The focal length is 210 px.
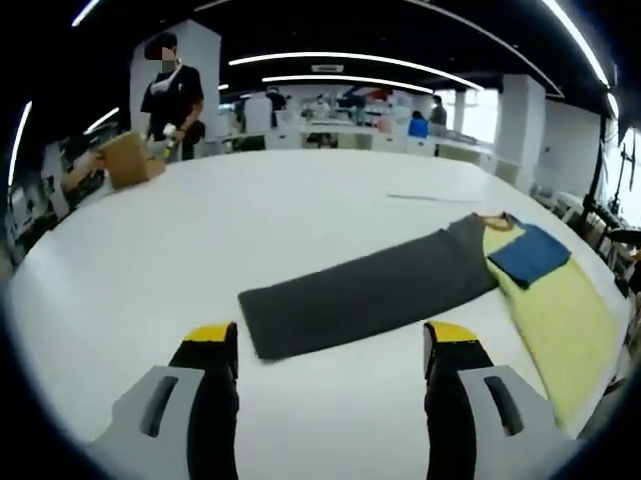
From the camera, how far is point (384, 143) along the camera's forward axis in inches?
84.75

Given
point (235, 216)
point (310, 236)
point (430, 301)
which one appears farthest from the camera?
point (235, 216)

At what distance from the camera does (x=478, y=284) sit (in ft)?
0.729

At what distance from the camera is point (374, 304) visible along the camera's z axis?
209 mm

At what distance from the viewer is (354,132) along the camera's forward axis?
217.6cm

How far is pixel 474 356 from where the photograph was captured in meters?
0.062

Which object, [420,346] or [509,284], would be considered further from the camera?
[509,284]

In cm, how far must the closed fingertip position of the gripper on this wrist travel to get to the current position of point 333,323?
7.3

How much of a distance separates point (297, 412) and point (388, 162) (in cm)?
82.1

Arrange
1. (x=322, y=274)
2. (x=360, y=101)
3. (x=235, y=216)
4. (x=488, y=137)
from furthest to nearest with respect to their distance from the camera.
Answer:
(x=360, y=101) → (x=488, y=137) → (x=235, y=216) → (x=322, y=274)

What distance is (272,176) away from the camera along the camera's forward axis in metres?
0.587

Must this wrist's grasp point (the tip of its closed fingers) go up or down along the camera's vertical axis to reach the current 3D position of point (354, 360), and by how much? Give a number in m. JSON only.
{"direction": "down", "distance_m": 0.055}

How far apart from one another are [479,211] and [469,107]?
5.788m

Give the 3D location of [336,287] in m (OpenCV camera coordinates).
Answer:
(0.007, 0.057, 0.231)

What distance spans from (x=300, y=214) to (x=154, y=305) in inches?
11.17

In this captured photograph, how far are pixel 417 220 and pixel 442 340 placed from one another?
321mm

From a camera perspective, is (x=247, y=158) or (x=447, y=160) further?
(x=447, y=160)

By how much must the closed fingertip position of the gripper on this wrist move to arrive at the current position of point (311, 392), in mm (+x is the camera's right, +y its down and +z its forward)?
(-11, 70, 6)

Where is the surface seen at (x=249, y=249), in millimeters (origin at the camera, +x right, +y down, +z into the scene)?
(-113, 20, 287)

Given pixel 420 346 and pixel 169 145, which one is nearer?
pixel 420 346

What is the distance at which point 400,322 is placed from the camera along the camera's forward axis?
18.8 centimetres

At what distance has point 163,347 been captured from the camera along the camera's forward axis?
0.141m

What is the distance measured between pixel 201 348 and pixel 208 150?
2720 millimetres

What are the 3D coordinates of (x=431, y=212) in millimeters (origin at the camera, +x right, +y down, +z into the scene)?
(209, -47, 403)

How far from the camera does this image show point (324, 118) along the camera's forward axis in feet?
16.954

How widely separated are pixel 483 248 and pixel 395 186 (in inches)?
11.49

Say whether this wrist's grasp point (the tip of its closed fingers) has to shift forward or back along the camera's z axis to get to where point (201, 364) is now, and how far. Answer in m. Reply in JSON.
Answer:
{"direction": "back", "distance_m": 0.060}
